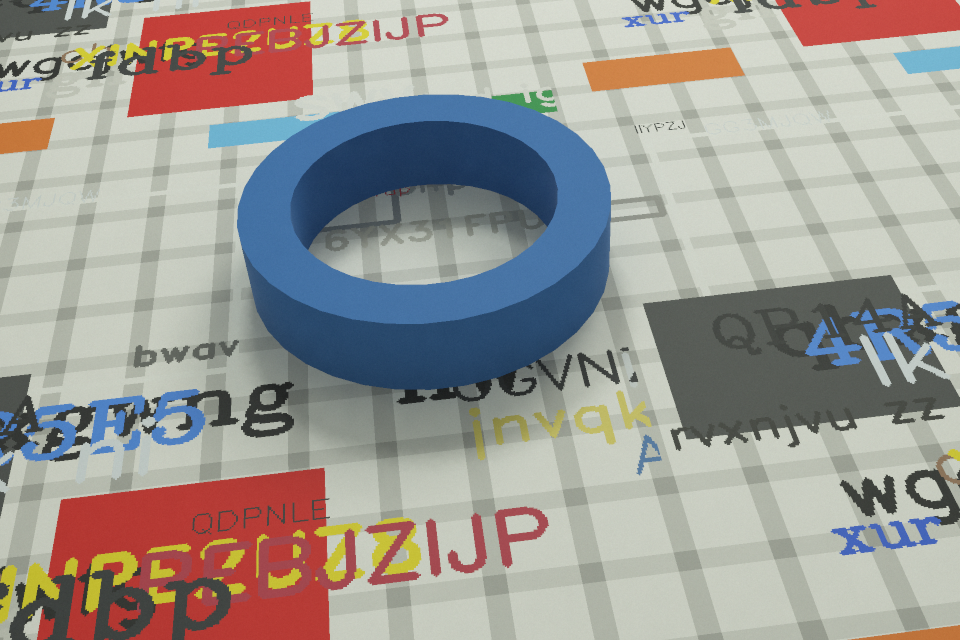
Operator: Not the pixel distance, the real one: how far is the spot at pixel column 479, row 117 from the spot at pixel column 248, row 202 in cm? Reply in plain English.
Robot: 7.6 centimetres or so.
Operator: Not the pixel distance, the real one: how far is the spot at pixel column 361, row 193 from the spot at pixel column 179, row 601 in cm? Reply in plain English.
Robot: 15.1 centimetres or so.
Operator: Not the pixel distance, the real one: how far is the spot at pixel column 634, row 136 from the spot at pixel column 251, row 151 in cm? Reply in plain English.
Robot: 12.8 centimetres or so.
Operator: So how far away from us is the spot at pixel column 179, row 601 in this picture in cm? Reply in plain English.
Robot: I'd estimate 27.7 centimetres.
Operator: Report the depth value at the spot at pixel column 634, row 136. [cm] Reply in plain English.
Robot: Around 40.3 centimetres.
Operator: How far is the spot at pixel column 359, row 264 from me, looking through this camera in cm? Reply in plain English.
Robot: It's about 36.1 centimetres away.
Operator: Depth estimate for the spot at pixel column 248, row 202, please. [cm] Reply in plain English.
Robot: About 34.6 centimetres.
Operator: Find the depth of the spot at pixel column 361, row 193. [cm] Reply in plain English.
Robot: Somewhere near 38.2 centimetres.
